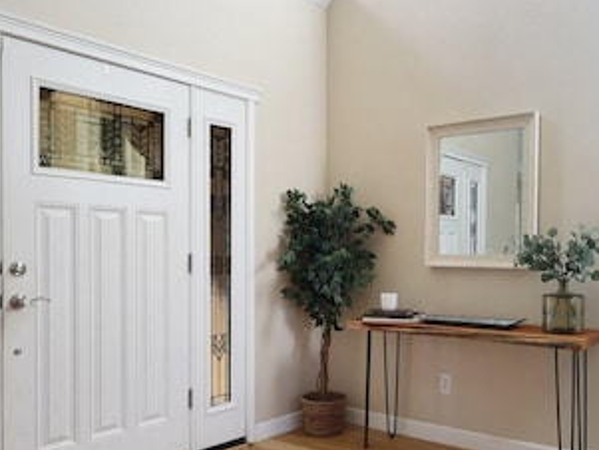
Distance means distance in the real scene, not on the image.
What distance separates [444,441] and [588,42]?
7.38ft

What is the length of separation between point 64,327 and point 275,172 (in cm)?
148

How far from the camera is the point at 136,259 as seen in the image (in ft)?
10.3

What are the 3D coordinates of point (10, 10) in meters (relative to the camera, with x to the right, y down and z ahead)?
(-1.14, -0.85, 2.78)

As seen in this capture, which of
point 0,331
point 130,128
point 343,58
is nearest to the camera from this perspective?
point 0,331

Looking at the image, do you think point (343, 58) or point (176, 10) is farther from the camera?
point (343, 58)

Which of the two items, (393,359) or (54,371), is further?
(393,359)

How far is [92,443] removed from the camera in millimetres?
2954

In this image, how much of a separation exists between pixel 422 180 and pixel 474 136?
398 millimetres

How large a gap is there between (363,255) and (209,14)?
156 cm

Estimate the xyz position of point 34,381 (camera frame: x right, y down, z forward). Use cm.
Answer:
(-109, 67, 279)

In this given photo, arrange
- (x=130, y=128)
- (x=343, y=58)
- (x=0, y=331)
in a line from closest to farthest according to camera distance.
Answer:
(x=0, y=331)
(x=130, y=128)
(x=343, y=58)

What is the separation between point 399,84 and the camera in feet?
12.1

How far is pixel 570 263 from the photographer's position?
270 cm

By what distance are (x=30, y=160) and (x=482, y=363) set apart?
7.79 ft

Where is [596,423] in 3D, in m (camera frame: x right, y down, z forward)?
(1.44, 0.97, 2.78)

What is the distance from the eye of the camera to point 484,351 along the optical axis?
3231 mm

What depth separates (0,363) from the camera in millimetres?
2685

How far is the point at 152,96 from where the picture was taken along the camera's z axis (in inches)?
127

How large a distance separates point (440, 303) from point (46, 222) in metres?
2.01

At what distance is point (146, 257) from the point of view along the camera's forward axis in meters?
3.19

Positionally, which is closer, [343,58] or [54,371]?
[54,371]

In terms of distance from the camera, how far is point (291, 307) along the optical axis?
3.90 meters
